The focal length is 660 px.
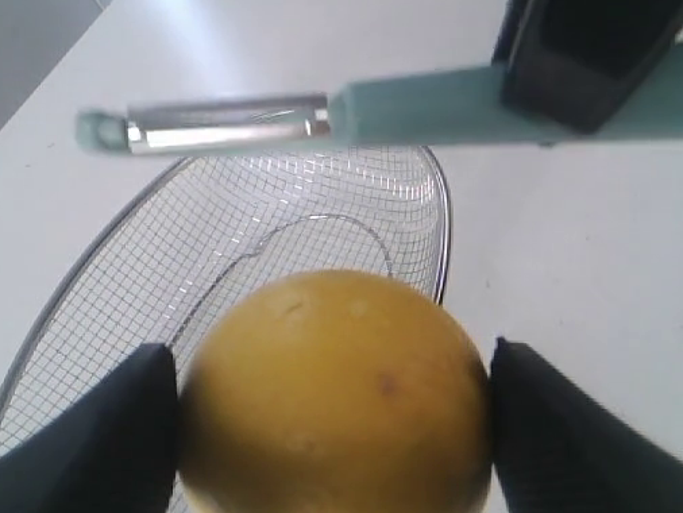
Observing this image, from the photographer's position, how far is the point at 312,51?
1.716ft

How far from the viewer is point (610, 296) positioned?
0.358 meters

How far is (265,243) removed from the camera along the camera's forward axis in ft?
1.419

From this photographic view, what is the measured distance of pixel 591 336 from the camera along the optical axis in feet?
1.143

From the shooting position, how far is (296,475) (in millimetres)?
103

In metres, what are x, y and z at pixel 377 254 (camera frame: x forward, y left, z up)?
(0.403, -0.022, 0.001)

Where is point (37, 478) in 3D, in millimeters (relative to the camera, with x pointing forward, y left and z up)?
(75, 34, -25)

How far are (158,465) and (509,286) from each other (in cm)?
29.9

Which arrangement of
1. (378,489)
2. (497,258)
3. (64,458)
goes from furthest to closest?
(497,258) → (378,489) → (64,458)

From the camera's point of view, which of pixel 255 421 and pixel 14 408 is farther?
pixel 14 408

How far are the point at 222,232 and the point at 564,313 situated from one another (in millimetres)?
213

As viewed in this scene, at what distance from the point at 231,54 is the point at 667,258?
367 millimetres

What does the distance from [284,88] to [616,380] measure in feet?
1.029

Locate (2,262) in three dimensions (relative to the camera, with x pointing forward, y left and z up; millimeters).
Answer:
(495, 254, -4)

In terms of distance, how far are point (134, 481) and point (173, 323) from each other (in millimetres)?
330

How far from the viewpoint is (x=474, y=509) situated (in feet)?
0.372

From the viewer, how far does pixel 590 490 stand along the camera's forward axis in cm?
7.9

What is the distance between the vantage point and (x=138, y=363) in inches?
4.13

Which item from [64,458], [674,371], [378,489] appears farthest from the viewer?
[674,371]

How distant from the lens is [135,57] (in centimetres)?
58.3

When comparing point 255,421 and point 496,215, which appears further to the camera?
point 496,215

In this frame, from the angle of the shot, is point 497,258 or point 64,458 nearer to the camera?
point 64,458

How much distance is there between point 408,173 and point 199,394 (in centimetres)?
27.5
